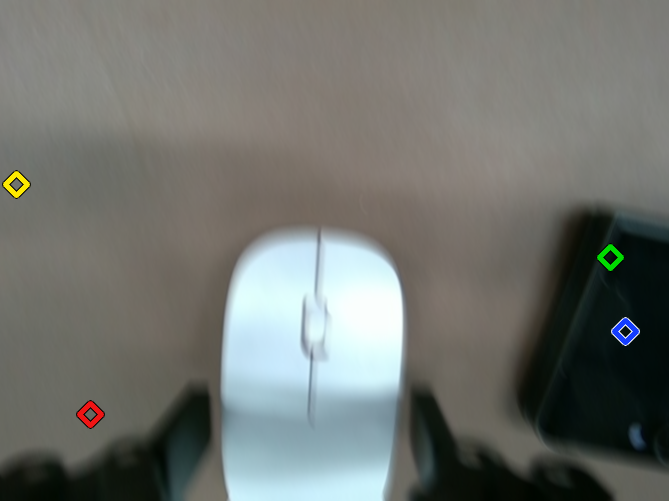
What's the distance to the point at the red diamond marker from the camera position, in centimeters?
16.2 cm
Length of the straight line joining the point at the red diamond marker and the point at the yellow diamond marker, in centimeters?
8.6 cm
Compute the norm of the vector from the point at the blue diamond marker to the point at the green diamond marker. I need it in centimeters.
2.6 cm
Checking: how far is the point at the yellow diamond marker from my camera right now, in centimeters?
14.5 cm
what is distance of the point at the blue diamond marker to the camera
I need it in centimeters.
14.3 cm
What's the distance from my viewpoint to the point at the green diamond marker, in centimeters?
13.8 cm
